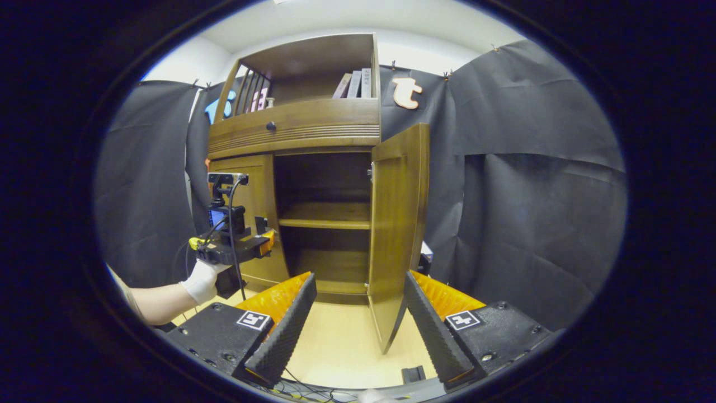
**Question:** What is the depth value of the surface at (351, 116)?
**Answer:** approximately 39.7 centimeters

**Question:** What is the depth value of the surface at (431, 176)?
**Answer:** approximately 101.9 centimeters

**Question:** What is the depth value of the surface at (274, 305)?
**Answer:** approximately 8.6 centimeters

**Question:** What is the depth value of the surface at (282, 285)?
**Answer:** approximately 11.4 centimeters

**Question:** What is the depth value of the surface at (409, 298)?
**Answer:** approximately 12.3 centimeters

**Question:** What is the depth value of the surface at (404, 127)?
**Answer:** approximately 94.1 centimeters

